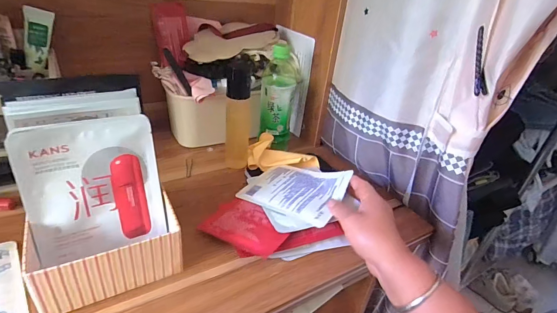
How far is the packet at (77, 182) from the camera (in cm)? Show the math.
Edges: (20, 197), (157, 162)
Actual span ≈ 16.2 cm
Span in the image = sqrt((157 - 20)^2 + (197 - 162)^2) = 141 px
Focal length ≈ 320 px
Depth = focal length * actual span / span in the image = 320 * 16.2 / 141 = 36.8 cm
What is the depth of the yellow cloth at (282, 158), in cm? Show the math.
Edges: (246, 165), (318, 161)
Actual span ≈ 13.2 cm
Span in the image = sqrt((318 - 246)^2 + (165 - 161)^2) = 72 px
Depth = focal length * actual span / span in the image = 320 * 13.2 / 72 = 58.7 cm
